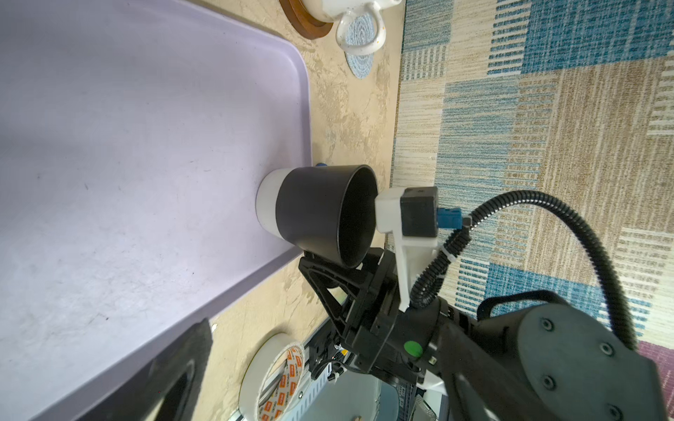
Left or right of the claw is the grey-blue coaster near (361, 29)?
right
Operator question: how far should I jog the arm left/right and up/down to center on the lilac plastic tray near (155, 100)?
left by 10.9 centimeters, up by 7.5 centimeters
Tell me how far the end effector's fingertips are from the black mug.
11.3 centimeters
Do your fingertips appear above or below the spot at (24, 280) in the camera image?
below
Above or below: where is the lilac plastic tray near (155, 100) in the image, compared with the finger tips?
above
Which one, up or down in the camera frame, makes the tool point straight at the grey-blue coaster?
up
